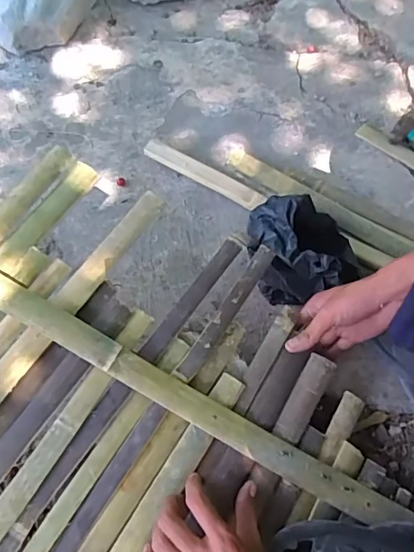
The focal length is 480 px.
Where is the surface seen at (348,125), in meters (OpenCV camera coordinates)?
(0.243, -0.261, 0.850)

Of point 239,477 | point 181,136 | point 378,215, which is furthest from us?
point 181,136

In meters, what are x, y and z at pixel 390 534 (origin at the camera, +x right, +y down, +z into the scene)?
(0.196, 0.279, 0.521)

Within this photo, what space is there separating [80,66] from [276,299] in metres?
0.61

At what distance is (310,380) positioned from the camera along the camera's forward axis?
1.928 feet

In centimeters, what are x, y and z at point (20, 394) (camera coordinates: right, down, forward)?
(-21.0, 13.2, 52.4)

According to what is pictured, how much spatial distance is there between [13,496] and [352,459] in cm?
38.3

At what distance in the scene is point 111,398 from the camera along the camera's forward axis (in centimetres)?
53.2

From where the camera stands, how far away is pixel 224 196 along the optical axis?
77.3cm

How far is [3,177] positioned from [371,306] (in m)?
0.64

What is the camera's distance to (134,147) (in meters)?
0.84

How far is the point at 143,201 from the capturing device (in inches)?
24.16

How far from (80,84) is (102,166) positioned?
20.6cm

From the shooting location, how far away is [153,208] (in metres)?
0.61

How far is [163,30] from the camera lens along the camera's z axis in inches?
38.39

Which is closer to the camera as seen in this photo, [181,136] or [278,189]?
[278,189]

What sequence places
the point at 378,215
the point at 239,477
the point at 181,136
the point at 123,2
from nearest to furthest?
the point at 239,477
the point at 378,215
the point at 181,136
the point at 123,2

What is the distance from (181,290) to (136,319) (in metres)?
0.15

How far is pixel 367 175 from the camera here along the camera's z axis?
80.4 centimetres

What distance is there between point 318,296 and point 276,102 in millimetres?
430

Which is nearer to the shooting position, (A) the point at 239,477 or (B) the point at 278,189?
(A) the point at 239,477

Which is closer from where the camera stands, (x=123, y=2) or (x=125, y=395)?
(x=125, y=395)

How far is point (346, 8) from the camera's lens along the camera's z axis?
0.97m
